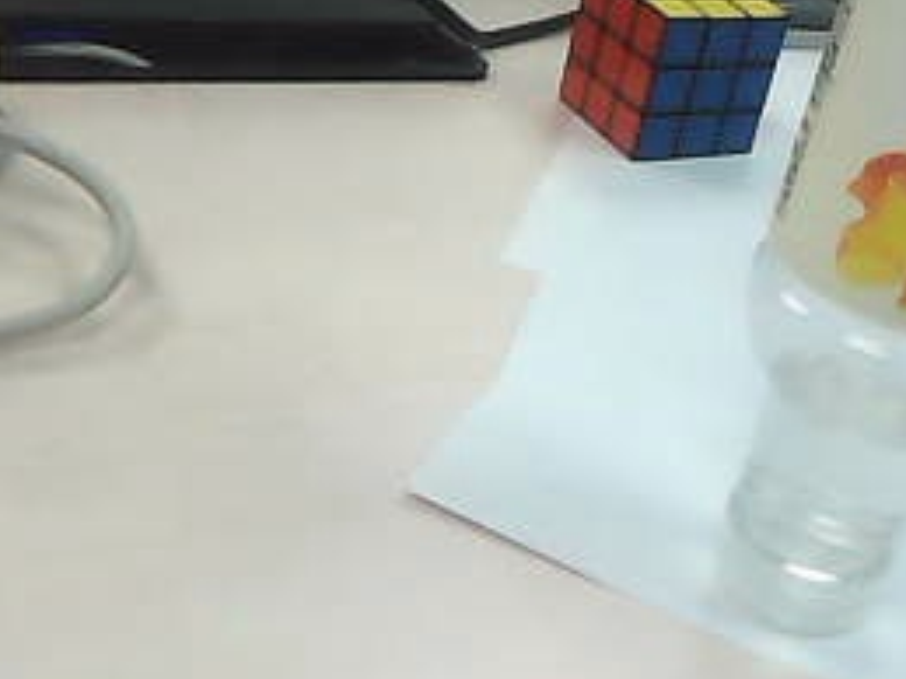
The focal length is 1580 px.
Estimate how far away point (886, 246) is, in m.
0.32
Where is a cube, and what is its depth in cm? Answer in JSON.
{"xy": [676, 43], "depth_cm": 57.4}
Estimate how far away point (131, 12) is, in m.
0.59
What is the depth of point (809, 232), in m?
0.33
